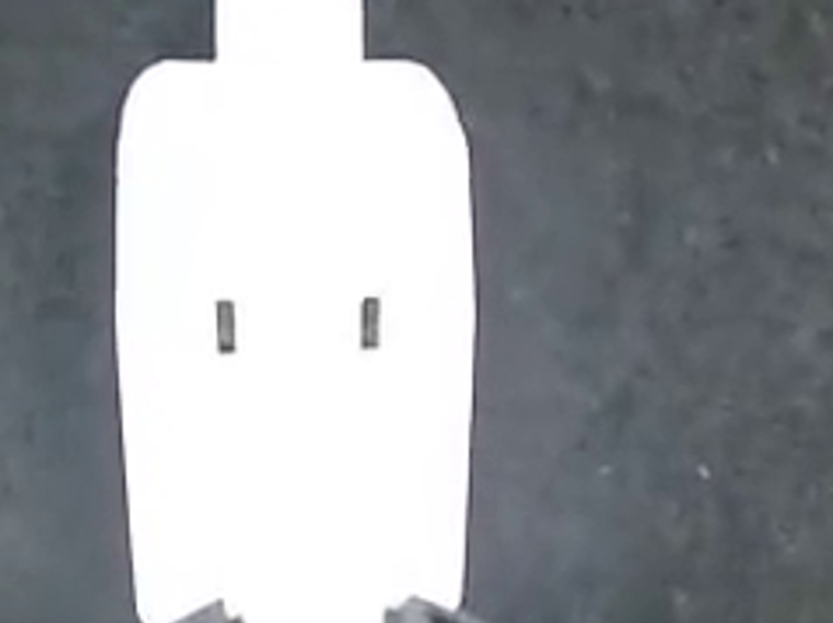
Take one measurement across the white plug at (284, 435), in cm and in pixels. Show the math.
Physical size ≈ 3.2 cm
Edges: (124, 435), (467, 435)
Apparent size = 467 − 124 = 343 px
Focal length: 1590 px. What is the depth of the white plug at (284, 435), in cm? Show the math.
Depth = focal length × physical size / apparent size = 1590 × 3.2 / 343 = 14.8 cm
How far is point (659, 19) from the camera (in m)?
0.139
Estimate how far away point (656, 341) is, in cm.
15.2
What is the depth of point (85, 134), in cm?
13.8
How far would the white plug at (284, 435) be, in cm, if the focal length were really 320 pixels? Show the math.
Depth = focal length × physical size / apparent size = 320 × 3.2 / 343 = 3.0 cm
